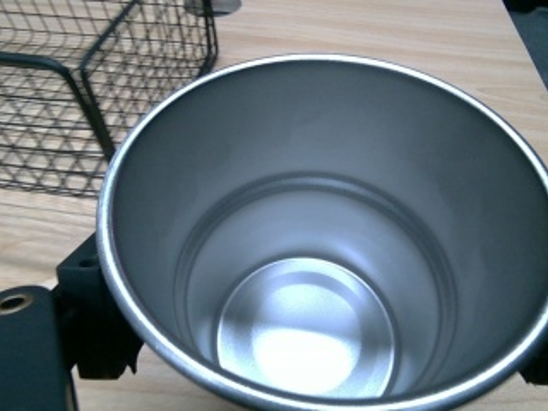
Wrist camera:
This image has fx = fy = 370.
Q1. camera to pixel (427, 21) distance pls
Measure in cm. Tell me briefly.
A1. 29.9 centimetres or so.

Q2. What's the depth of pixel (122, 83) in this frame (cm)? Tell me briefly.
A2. Close to 24.5 centimetres.

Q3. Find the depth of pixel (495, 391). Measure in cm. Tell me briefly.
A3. Depth: 13.0 centimetres.

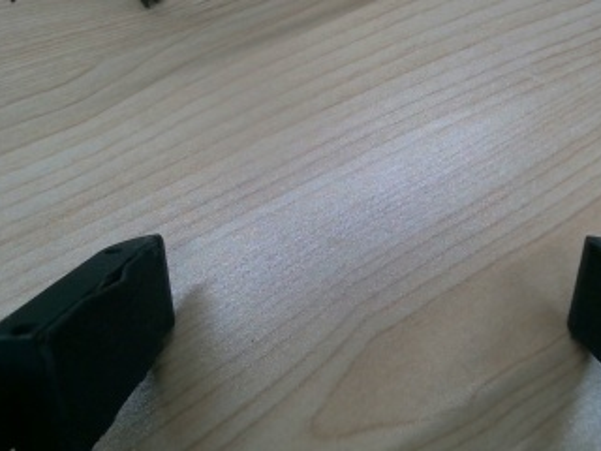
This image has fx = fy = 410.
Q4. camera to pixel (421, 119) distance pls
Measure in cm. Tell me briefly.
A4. 12.3 centimetres or so.

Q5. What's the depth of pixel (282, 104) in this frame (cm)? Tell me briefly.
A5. Close to 12.9 centimetres.

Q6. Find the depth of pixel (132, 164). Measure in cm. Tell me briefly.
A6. Depth: 12.2 centimetres.

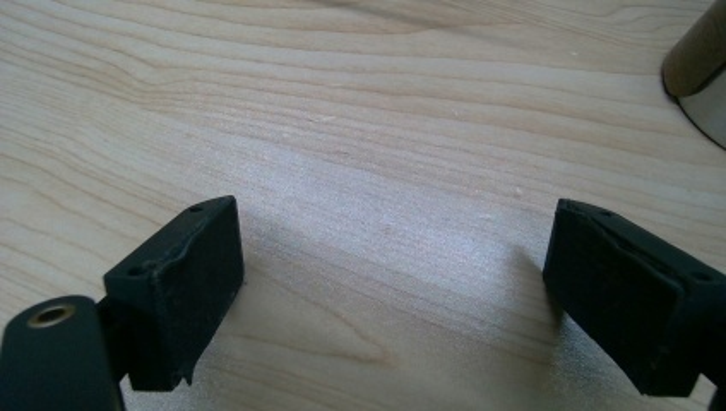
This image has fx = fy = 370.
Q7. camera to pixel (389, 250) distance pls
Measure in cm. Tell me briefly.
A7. 10.5 centimetres or so.

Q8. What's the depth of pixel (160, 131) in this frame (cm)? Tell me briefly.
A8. Close to 12.3 centimetres.

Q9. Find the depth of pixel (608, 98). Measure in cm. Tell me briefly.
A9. Depth: 13.0 centimetres.

